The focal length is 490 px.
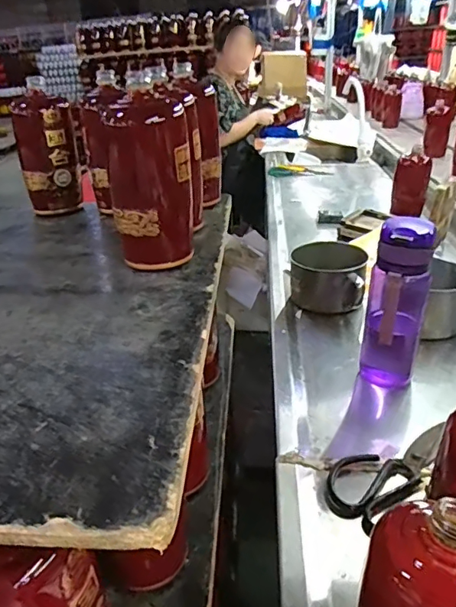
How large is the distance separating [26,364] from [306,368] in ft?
1.516

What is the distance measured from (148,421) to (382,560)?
17.1 centimetres

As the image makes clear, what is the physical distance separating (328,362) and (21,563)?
22.13 inches

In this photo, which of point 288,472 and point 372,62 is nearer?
point 288,472

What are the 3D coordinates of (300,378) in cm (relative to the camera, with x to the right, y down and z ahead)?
(10.3, 10.7, 72.3)

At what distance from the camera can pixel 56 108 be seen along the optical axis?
657mm

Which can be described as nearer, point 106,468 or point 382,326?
point 106,468

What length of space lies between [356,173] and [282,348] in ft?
3.835

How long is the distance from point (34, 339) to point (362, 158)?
166.4cm

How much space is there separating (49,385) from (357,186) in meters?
1.523

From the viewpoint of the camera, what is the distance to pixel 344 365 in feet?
2.505

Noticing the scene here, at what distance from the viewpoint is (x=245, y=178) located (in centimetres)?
239.3

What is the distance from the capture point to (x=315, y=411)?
0.673m

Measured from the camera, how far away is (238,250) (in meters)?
1.900

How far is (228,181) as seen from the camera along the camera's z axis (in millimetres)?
2361

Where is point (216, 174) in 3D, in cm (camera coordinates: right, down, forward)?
(-1.7, -18.2, 69.5)

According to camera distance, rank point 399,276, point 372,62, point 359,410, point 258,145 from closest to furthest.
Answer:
point 399,276
point 359,410
point 372,62
point 258,145

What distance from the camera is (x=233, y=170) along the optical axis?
2335 mm

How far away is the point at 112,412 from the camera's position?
0.320 m

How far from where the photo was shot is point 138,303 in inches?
17.71

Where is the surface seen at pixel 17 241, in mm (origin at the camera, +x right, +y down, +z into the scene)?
(-270, -79, 614)

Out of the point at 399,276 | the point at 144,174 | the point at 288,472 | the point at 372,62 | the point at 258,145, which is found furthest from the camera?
the point at 258,145

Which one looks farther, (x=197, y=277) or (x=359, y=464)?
(x=359, y=464)
